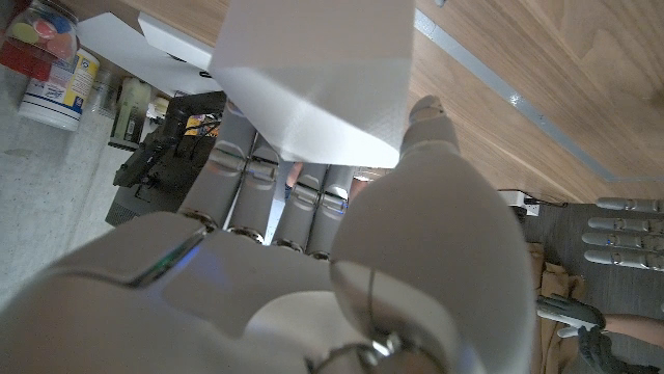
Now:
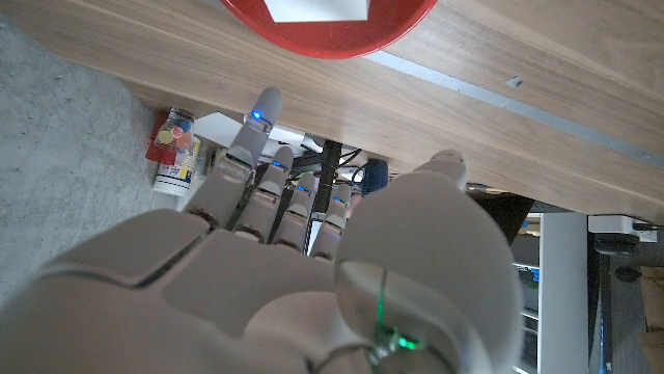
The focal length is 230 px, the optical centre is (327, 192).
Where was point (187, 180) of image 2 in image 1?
[76, 108]
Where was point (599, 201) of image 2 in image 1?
[502, 173]
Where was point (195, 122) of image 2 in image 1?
[79, 24]
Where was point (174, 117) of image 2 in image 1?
[41, 8]
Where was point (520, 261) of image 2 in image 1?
hidden
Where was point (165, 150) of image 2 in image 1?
[27, 53]
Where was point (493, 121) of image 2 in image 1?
[421, 58]
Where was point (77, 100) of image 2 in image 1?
out of view
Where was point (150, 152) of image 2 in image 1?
[5, 53]
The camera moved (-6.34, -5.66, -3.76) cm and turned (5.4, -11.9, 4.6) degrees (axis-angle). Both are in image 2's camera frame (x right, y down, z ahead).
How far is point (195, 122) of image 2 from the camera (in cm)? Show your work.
In image 1: (79, 24)
Lens distortion: small, but non-square pixels can throw off triangulation
Depth ≈ 71.5 cm
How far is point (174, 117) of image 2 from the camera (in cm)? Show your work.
In image 1: (41, 8)
Lens distortion: small, but non-square pixels can throw off triangulation
Depth ≈ 64.7 cm
